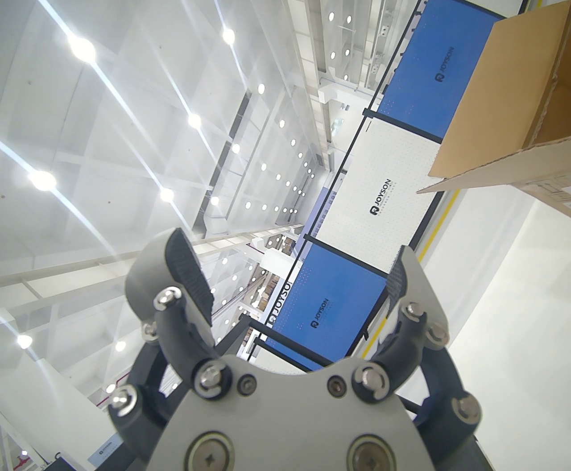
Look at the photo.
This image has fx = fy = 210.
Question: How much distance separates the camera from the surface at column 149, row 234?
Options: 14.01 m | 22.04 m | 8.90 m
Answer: 8.90 m

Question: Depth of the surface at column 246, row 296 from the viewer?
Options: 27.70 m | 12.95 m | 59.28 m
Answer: 12.95 m

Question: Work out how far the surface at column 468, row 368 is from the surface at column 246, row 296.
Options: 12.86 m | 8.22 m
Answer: 12.86 m

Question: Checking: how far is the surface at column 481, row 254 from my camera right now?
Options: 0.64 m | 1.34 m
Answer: 1.34 m

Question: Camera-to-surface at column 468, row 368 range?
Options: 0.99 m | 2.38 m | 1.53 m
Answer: 0.99 m

